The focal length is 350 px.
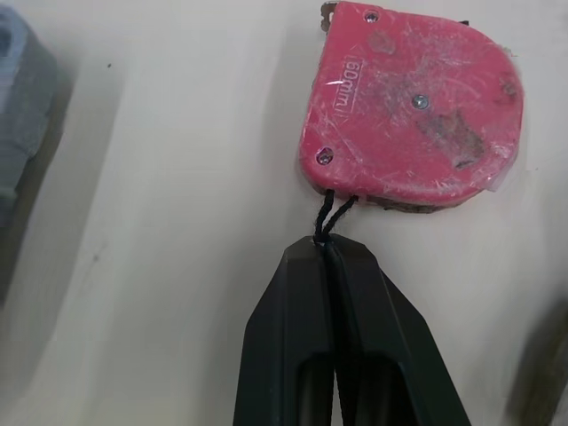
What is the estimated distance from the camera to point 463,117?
0.312 ft

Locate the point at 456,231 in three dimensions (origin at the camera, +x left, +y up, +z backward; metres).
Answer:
(-0.051, -0.005, -0.104)

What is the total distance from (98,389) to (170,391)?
0.02m

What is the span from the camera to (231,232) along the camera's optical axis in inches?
4.26

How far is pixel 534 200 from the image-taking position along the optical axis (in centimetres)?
10.5

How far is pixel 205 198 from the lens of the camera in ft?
0.37

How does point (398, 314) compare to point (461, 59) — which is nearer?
point (398, 314)

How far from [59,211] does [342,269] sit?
3.70 inches

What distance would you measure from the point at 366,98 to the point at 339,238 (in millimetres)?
39

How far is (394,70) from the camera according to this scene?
98 mm

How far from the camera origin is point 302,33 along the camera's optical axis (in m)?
0.12

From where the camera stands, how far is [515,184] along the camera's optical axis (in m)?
0.11

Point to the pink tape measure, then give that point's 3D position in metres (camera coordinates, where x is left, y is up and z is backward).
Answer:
(413, 106), at (-0.035, 0.030, -0.096)

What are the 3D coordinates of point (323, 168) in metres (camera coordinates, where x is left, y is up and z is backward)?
(-0.010, 0.012, -0.092)

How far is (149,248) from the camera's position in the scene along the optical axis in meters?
0.11

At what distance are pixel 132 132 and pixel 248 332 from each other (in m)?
0.09

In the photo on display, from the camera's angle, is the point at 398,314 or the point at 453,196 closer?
the point at 398,314
